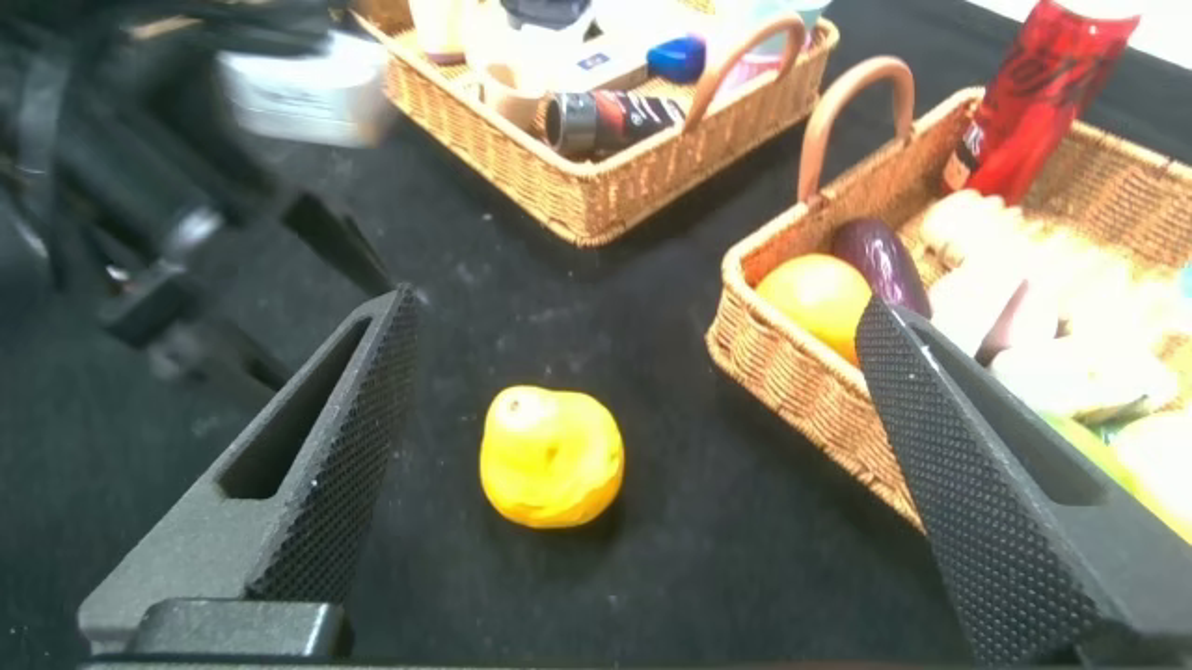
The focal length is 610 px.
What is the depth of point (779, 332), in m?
0.315
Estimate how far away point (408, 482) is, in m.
0.331
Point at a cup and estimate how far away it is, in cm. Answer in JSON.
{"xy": [511, 92], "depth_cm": 50.7}
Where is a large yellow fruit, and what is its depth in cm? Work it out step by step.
Pixel: (552, 449)
Opposite edges: (481, 457), (623, 457)
Span in the image = 623 - 481 = 142 px
True span ≈ 6.8 cm
Distance from the camera = focal length * true span / span in the image = 610 * 6.8 / 142 = 29.2 cm
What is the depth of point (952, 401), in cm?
9.5
